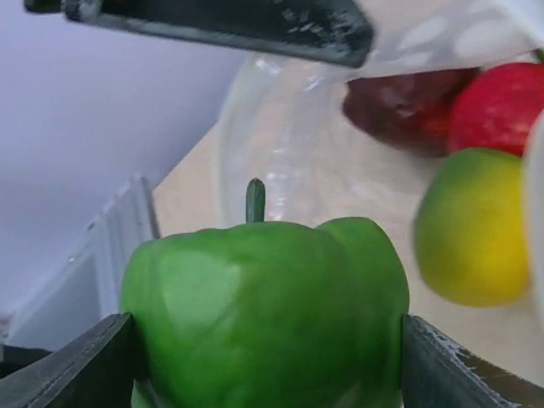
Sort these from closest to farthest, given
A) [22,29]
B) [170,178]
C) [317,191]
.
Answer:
[317,191]
[22,29]
[170,178]

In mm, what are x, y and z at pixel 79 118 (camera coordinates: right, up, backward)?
(-197, 87, -577)

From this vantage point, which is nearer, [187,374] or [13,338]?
[187,374]

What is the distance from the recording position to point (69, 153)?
605 millimetres

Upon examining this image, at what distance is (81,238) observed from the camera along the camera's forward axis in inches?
27.05

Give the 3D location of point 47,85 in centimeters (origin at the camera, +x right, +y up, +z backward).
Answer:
(-21.6, 11.4, -54.3)

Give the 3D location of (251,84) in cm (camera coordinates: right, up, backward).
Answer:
(-0.7, 4.0, -18.8)

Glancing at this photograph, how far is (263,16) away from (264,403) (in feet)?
0.35

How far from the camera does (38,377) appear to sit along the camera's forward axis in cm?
9.5

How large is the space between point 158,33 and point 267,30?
0.03 m

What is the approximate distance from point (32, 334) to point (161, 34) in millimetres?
620

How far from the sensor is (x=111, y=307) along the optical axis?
0.58m

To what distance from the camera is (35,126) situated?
570 millimetres

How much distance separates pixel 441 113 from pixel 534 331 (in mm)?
130

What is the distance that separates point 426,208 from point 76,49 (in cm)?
39.6

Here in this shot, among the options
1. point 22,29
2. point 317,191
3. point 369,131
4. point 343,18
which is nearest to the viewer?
point 343,18

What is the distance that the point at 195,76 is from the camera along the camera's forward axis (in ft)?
1.90

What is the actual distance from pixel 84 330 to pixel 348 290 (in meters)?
0.54

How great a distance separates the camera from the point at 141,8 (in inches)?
6.22

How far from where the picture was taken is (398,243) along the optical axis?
1.249 ft

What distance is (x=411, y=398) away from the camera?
0.13m

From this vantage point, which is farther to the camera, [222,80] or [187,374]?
[222,80]
